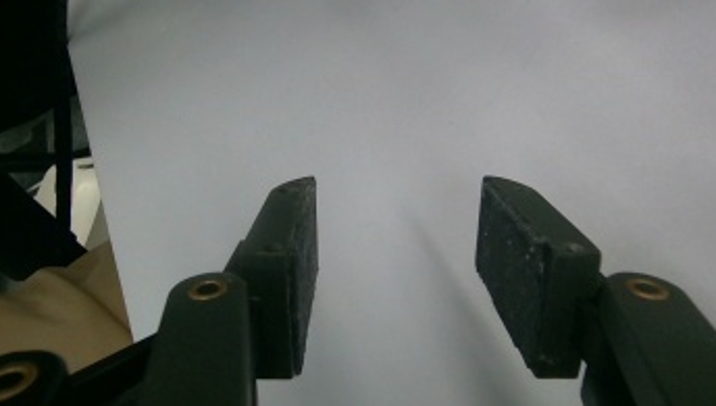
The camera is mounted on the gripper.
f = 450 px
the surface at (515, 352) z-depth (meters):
0.137
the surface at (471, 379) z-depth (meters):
0.137
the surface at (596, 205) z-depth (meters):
0.148
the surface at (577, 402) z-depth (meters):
0.126
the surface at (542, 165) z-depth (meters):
0.159
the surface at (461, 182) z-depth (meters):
0.166
